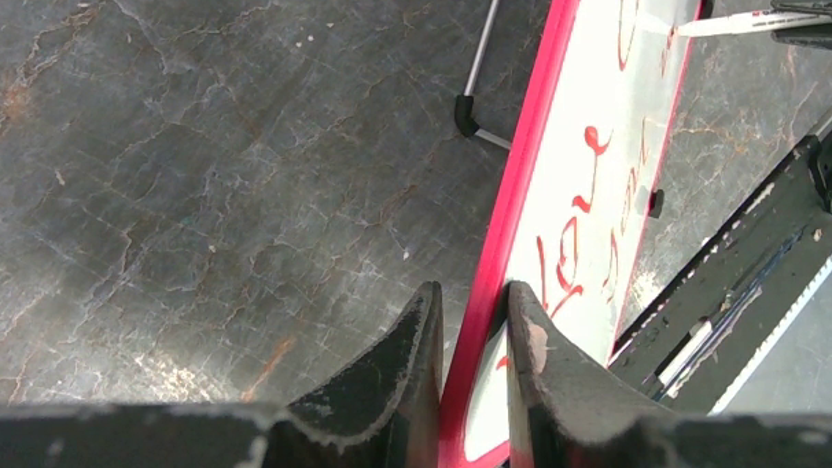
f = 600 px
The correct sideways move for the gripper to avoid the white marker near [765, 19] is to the left.
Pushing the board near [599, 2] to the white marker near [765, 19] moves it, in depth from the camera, farther
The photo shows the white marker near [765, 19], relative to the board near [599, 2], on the right.
